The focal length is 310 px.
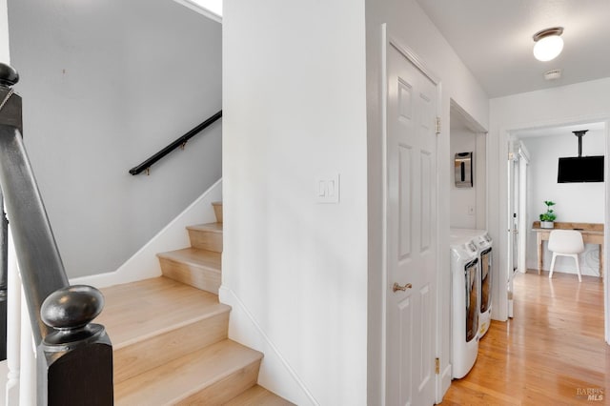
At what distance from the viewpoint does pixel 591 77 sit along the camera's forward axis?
9.27 ft

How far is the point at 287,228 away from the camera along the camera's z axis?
156 cm

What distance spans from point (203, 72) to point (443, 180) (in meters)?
2.39

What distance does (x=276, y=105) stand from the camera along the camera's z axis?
5.27ft

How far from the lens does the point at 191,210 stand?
9.20 feet

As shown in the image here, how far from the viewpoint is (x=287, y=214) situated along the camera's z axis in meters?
1.56

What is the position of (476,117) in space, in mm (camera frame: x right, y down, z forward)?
(1617, -806, 2910)

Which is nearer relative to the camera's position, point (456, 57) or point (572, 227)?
point (456, 57)

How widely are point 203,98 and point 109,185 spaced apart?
1.21 m

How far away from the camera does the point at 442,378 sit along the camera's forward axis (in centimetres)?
208

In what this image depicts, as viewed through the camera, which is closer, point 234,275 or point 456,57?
point 234,275

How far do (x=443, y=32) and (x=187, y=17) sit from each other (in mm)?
2224

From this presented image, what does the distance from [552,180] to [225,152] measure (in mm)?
6348

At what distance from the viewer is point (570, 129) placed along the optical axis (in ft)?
16.7

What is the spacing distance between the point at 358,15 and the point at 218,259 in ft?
5.97

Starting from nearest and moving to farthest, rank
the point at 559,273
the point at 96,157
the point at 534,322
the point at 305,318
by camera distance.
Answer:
the point at 305,318 < the point at 96,157 < the point at 534,322 < the point at 559,273

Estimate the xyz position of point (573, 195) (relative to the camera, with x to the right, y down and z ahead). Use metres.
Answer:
(4.82, -0.13, 5.53)

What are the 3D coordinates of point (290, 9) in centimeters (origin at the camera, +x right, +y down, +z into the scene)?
(-7, -96, 153)

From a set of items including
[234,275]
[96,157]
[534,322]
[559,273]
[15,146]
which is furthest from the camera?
[559,273]

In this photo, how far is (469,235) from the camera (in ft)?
9.22

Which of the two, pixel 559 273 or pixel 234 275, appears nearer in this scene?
pixel 234 275

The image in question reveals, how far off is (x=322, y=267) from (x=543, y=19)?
205 centimetres

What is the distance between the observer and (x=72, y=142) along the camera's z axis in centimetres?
211
